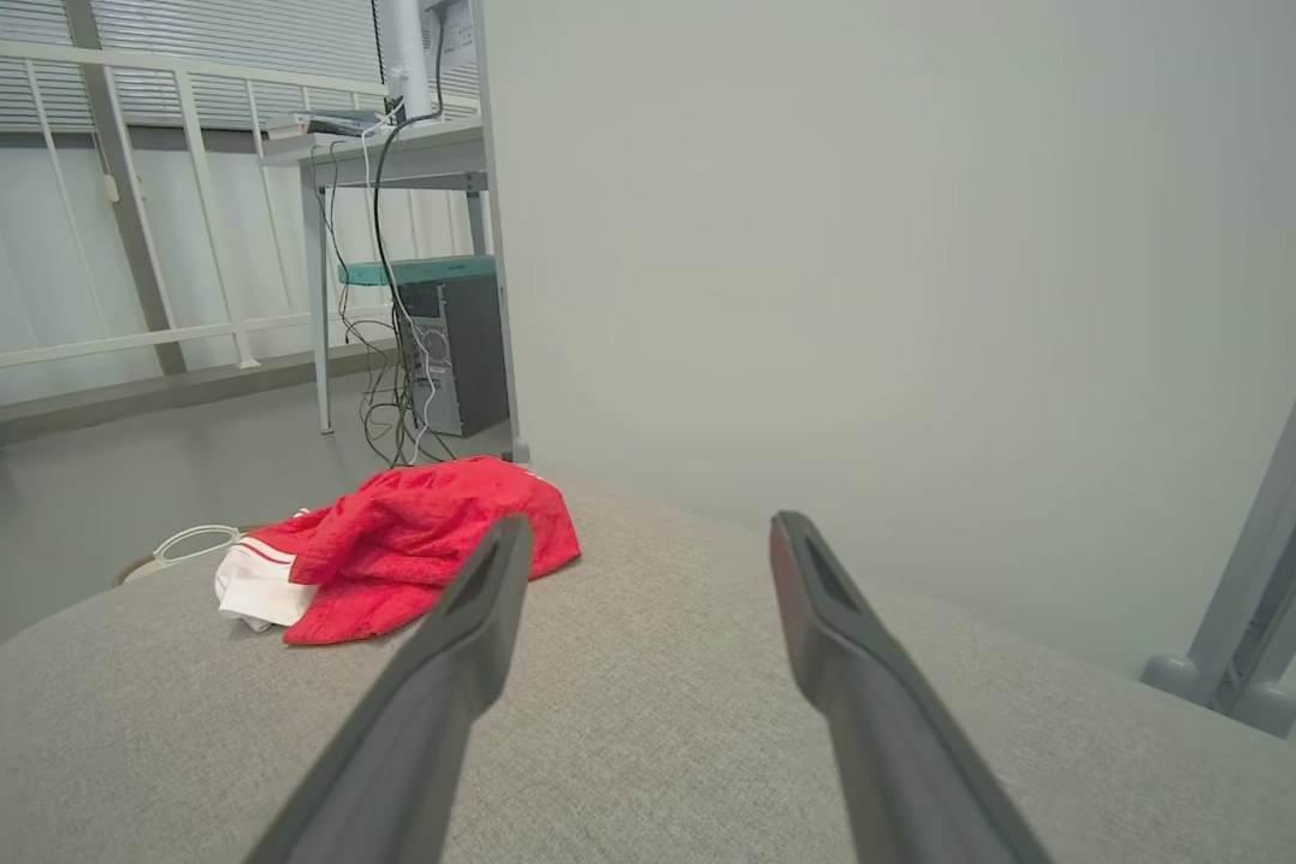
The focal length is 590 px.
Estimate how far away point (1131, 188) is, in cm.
45.3
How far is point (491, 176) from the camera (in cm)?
89.0
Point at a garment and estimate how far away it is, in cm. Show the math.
Location: (403, 544)
Edges: (297, 584), (556, 489)
Apparent size = sqrt((556 - 297)**2 + (584 - 489)**2) = 276 px
True size ~ 17.0 cm
Depth = focal length * true size / apparent size = 590 * 17.0 / 276 = 36.3 cm
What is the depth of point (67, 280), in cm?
146.3
